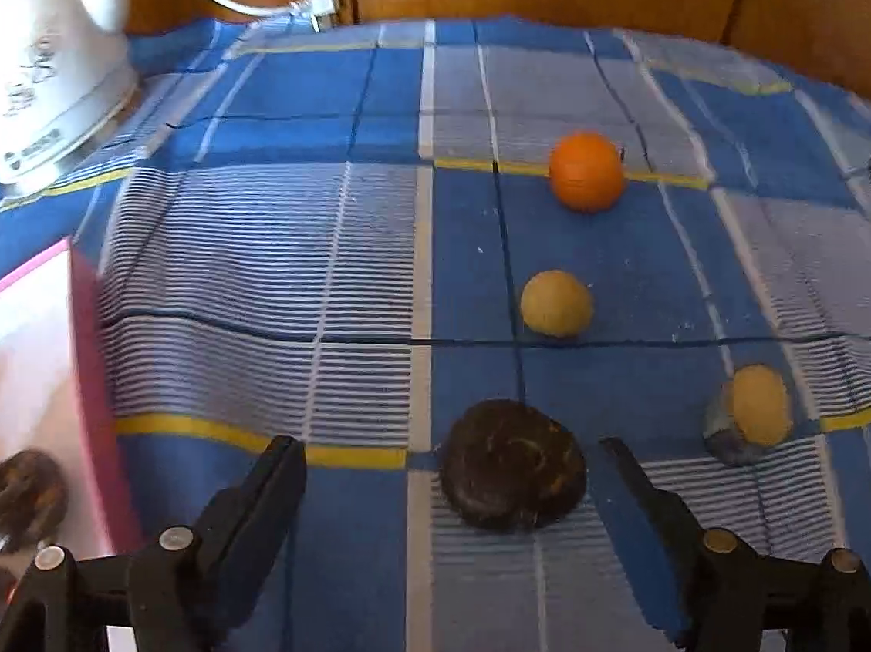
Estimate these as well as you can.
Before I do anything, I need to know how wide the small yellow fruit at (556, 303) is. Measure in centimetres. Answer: Approximately 2.9 centimetres.
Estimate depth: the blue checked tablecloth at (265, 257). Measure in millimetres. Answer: Approximately 204 millimetres.
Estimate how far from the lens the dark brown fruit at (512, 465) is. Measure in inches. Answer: Approximately 5.2 inches.
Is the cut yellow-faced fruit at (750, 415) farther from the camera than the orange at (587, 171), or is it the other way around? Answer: The orange.
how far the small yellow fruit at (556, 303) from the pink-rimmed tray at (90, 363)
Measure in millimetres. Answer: Approximately 183 millimetres.
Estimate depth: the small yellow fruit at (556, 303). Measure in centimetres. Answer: Approximately 17.4 centimetres.
